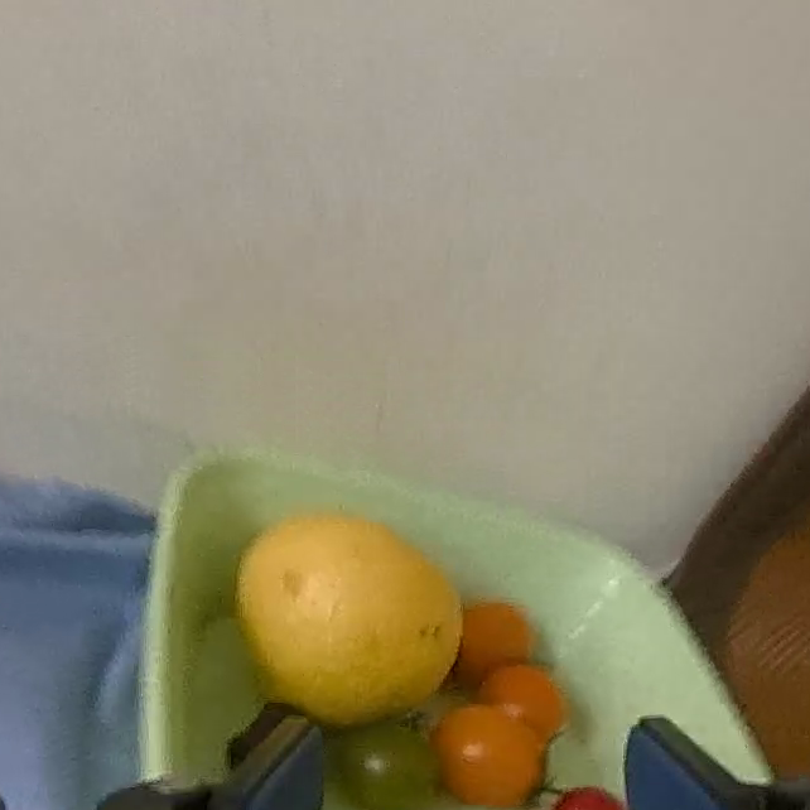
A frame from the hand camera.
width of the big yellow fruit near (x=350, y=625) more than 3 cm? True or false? true
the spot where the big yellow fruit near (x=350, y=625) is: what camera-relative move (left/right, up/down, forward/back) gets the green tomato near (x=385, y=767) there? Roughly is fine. 1 cm to the left, then 4 cm up, then 1 cm back
